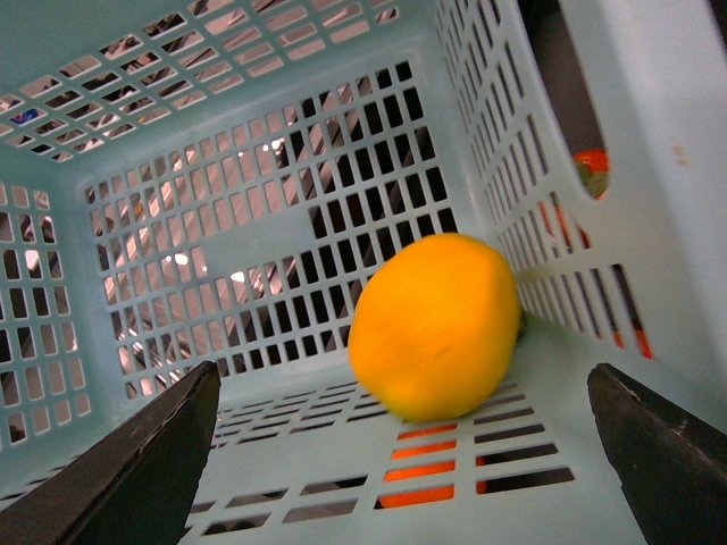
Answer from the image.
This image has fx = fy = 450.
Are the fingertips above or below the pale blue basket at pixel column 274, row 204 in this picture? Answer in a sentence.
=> In the picture, the fingertips are below the pale blue basket at pixel column 274, row 204.
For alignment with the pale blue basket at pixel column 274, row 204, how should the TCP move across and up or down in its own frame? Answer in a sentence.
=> The alignment correction needed for the pale blue basket at pixel column 274, row 204 in gripper coordinates is 7.3 cm left and 4.7 cm down.
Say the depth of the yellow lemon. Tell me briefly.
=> 17.9 cm, roughly.
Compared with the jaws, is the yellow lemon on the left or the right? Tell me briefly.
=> Right.
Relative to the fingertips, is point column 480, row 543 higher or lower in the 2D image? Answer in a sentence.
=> In the 2D image, point column 480, row 543 appears lower than the fingertips.
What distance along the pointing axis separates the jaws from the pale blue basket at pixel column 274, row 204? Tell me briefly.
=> 23.0 cm.
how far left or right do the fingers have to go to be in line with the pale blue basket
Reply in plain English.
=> 7.3 cm left to line up with the pale blue basket.
